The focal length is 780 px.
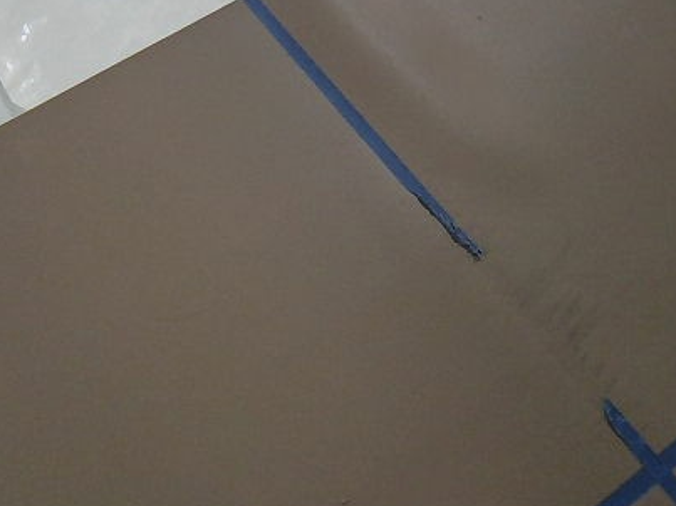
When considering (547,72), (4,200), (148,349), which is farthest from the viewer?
(547,72)

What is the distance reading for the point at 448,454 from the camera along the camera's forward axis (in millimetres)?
424

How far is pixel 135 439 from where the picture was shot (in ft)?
1.402

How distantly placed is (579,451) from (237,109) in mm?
293

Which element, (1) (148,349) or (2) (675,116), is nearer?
(1) (148,349)

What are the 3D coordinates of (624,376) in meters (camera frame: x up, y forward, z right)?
(-0.068, 0.440, 0.158)

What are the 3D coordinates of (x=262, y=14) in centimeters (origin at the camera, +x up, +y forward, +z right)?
(17.0, 54.4, -5.4)

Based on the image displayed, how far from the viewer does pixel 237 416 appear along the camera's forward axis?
432 millimetres

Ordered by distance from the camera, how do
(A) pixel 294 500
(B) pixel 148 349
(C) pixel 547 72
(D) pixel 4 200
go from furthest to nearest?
(C) pixel 547 72, (D) pixel 4 200, (B) pixel 148 349, (A) pixel 294 500

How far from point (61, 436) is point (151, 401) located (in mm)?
51

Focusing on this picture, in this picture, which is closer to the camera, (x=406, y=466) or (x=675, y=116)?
(x=406, y=466)

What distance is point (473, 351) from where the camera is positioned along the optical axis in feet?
1.463

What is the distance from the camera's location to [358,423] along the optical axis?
1.413 ft

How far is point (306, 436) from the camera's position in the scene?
1.404ft

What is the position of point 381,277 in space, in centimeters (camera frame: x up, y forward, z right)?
(-1.4, 46.4, 2.6)

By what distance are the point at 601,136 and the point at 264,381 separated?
0.264 metres

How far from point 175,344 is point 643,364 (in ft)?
0.861

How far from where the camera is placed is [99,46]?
659 mm

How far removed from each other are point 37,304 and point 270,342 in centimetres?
14.1

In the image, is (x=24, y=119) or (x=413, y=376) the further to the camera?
(x=24, y=119)

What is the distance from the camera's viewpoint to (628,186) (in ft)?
1.602

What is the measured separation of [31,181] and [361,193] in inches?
8.30

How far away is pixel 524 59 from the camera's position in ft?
1.732
